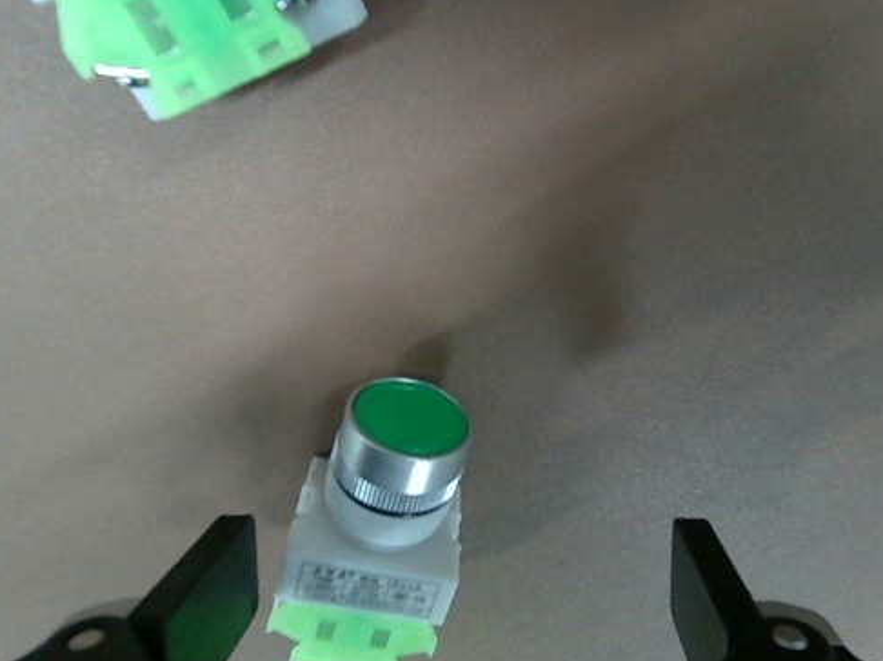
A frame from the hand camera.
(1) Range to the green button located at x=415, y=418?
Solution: 6 inches, roughly.
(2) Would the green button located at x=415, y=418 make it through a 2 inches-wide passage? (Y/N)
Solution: Y
